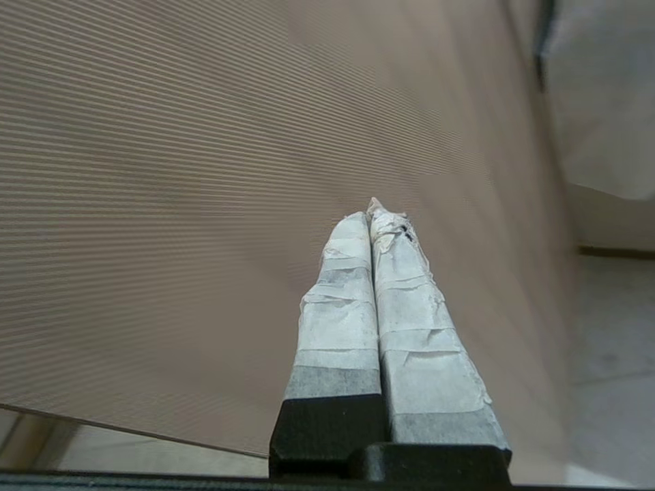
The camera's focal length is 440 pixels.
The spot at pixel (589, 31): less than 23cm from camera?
nope

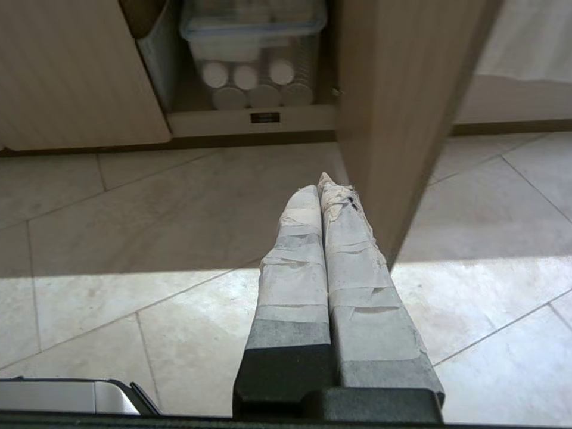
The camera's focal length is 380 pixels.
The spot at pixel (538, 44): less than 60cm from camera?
nope

